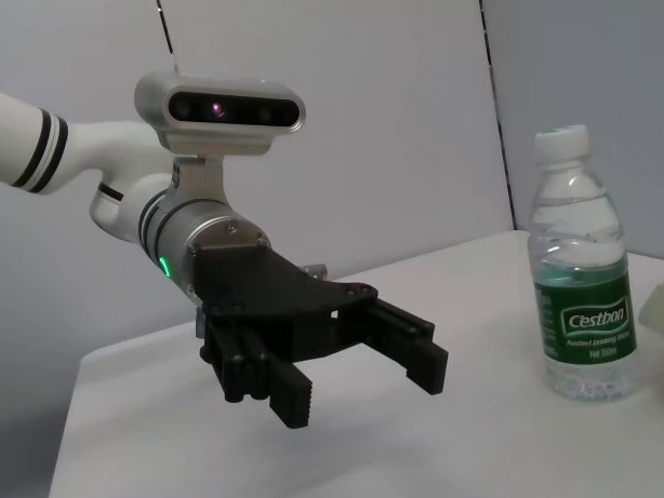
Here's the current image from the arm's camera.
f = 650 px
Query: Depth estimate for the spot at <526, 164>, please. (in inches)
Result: Approximately 33.8 inches.
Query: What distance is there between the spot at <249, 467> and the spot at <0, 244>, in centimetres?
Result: Approximately 46.6 centimetres.
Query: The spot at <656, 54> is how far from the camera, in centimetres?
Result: Approximately 60.1 centimetres.
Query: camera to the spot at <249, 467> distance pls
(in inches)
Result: Approximately 17.5 inches.
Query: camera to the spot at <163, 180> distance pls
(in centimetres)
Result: Approximately 43.4 centimetres.
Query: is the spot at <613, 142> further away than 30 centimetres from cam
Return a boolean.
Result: True
